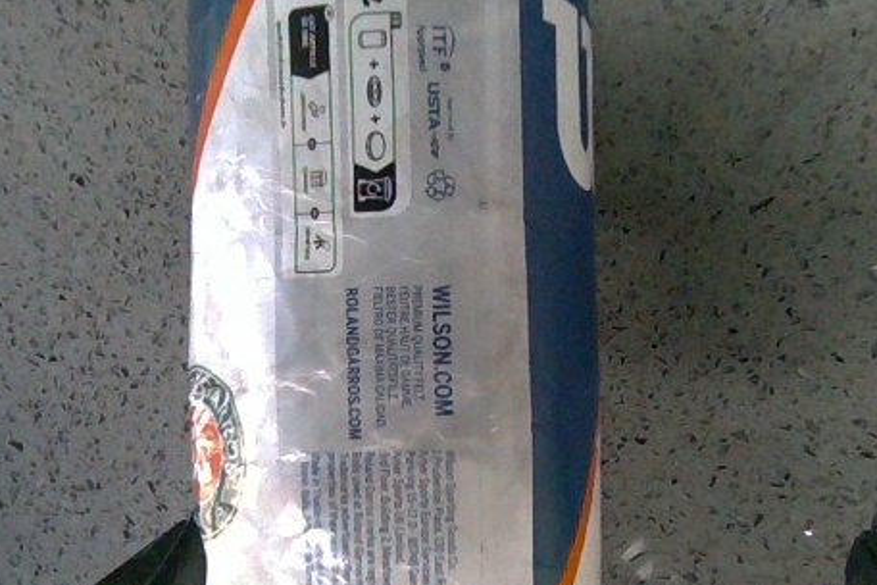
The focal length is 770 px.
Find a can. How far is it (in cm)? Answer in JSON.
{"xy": [397, 376], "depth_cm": 11.6}
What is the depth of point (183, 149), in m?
0.20
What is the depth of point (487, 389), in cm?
11.8
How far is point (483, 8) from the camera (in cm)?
11.5
